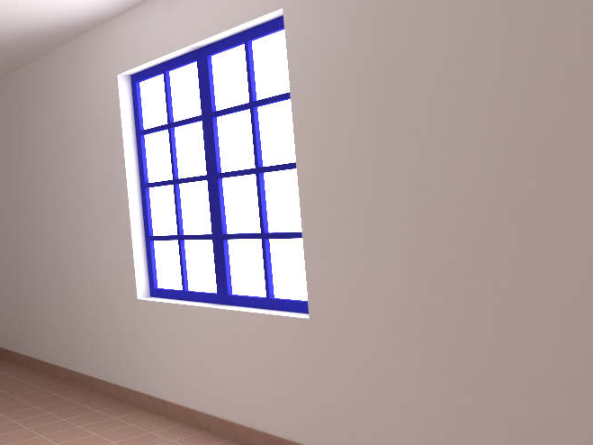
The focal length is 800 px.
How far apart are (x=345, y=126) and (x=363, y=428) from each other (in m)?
1.30

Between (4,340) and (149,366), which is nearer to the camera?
(149,366)

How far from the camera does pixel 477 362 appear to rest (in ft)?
9.75

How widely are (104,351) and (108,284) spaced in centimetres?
51

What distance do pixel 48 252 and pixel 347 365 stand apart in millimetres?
3456

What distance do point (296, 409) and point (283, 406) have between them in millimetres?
105

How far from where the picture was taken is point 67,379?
6.06 meters

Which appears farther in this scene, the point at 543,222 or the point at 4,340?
the point at 4,340

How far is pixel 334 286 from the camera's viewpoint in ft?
11.6

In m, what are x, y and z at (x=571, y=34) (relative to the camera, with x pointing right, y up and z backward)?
(0.86, 0.59, -2.57)

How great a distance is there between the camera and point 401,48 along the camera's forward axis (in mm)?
3116

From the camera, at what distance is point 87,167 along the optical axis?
17.9ft

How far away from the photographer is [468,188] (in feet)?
9.61

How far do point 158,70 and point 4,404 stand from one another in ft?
8.48

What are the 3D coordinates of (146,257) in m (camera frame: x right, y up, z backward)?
(-0.97, -0.22, -5.09)

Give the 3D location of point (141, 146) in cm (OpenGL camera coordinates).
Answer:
(-99, 48, -502)

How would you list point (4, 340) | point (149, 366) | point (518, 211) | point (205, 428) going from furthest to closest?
1. point (4, 340)
2. point (149, 366)
3. point (205, 428)
4. point (518, 211)

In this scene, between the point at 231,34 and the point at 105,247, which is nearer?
the point at 231,34

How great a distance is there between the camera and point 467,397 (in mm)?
3020

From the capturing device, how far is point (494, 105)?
2.81 meters

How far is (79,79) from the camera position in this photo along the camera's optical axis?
5439 mm

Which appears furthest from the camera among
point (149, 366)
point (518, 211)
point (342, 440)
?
point (149, 366)

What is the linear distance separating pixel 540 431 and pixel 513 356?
0.85 feet
